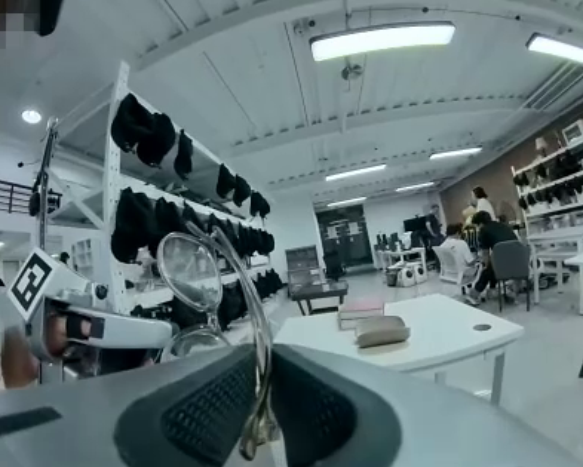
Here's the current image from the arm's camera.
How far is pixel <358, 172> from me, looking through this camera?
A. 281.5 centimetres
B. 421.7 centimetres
B
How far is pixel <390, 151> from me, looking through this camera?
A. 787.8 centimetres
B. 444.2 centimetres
B
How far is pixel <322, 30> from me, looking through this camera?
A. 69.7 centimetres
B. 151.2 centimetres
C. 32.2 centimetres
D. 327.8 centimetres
B
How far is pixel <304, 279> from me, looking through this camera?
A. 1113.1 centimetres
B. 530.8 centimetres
B
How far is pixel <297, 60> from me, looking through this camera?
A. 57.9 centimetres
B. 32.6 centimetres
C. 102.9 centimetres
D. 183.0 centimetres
D
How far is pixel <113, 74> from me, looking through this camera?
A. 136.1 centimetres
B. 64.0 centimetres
A
